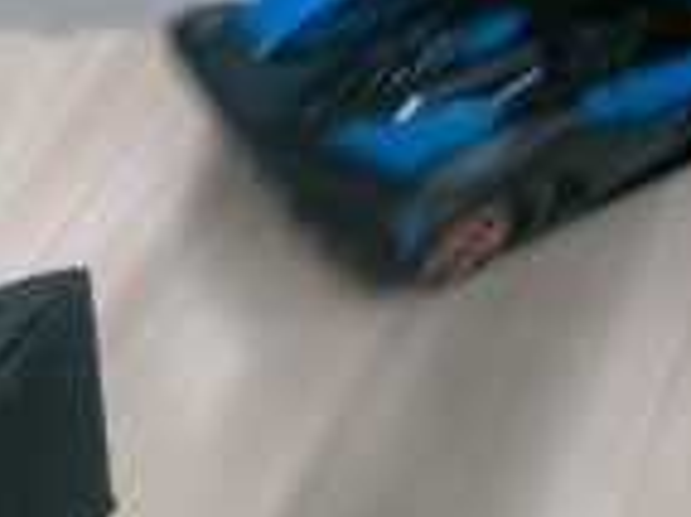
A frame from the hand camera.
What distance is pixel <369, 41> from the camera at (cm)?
16.9
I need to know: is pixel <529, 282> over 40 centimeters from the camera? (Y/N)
N
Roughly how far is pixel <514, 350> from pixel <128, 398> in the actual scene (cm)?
6.2
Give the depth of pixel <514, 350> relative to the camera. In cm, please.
17.1
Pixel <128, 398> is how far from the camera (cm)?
16.2
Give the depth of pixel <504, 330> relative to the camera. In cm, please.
17.3
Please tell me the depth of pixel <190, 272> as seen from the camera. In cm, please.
17.6
